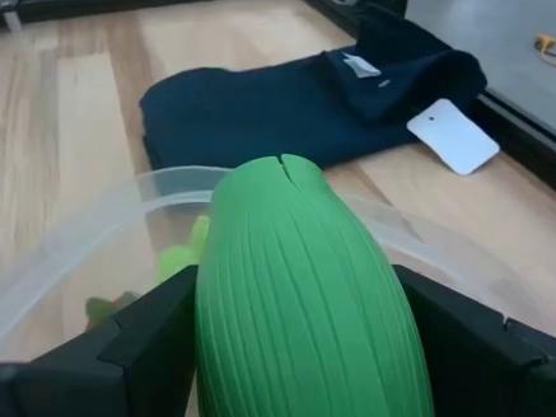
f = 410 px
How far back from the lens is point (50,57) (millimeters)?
approx. 363 millimeters
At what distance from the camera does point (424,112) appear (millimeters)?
approx. 272 millimeters
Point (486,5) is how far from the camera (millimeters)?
approx. 3051 millimeters
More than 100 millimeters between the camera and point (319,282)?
no
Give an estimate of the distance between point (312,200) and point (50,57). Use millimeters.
approx. 375 millimeters
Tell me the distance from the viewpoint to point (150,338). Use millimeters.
approx. 66 millimeters
